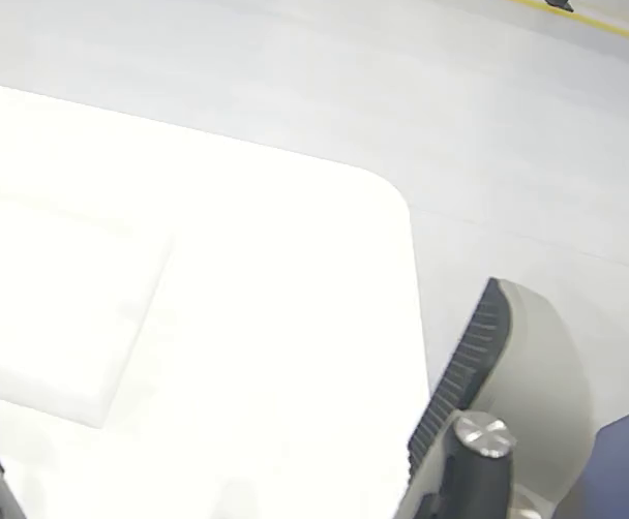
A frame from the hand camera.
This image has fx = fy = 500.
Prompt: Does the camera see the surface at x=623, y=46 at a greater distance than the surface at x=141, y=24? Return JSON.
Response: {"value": true}

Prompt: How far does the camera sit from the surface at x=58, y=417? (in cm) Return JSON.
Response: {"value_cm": 27}

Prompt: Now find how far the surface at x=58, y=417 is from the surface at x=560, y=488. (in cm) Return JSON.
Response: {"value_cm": 26}

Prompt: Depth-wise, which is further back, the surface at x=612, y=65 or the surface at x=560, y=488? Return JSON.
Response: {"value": "surface at x=612, y=65"}

